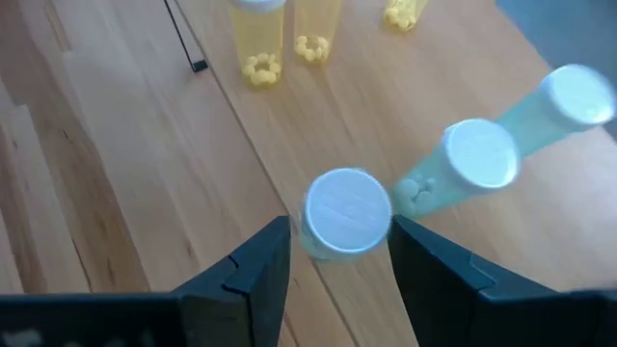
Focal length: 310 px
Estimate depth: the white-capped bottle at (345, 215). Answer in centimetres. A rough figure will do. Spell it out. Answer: Nine centimetres.
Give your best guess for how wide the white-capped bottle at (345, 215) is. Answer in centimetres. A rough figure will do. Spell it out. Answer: Three centimetres.
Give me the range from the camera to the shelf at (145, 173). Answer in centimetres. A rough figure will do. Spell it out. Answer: Thirty centimetres.
